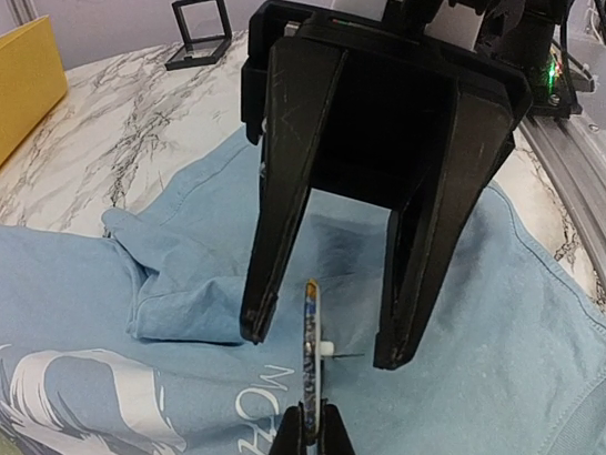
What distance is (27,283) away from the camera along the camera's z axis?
21.2 centimetres

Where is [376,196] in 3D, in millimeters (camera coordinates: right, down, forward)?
(28, -12, 141)

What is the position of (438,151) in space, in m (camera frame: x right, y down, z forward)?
(0.038, -0.021, 0.099)

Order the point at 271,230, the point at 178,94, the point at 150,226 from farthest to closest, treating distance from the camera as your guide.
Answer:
the point at 178,94 → the point at 150,226 → the point at 271,230

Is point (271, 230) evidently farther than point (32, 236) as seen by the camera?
No

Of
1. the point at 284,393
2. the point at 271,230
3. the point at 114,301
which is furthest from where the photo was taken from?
the point at 114,301

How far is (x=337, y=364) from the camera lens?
0.527 ft

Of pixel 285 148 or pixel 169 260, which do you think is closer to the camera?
pixel 285 148

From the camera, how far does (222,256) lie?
0.682 ft

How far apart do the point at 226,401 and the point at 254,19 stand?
0.144m

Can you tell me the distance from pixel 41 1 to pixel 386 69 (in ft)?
2.418

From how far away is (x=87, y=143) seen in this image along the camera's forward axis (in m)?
0.330

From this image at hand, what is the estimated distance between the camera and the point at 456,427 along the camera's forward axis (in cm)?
13.4

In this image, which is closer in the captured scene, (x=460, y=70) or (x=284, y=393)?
(x=460, y=70)

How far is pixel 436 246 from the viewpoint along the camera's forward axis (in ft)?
0.284

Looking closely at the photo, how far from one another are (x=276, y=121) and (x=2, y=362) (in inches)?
7.20

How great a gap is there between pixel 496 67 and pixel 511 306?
11.9cm

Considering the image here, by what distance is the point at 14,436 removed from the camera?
0.139 metres

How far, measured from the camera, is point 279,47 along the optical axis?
100 millimetres

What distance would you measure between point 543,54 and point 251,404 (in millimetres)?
375

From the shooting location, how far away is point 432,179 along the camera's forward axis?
0.323 feet

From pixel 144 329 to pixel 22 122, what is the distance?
368 millimetres

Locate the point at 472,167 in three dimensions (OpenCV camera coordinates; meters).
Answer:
(0.045, -0.016, 0.093)
